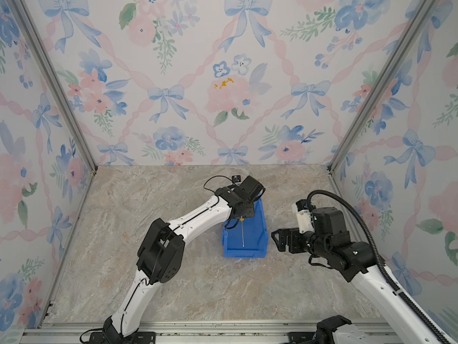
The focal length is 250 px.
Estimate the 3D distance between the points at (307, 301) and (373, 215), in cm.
44.8
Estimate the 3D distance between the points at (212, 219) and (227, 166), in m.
0.66
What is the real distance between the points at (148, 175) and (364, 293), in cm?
94.0
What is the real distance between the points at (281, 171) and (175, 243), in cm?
84.2
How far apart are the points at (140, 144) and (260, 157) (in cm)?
57.8
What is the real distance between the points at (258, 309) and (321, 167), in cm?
76.2
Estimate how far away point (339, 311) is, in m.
0.82
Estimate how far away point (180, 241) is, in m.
0.54
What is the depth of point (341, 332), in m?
0.63
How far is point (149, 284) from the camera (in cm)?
58.0
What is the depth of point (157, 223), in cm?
57.3
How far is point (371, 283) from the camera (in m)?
0.49
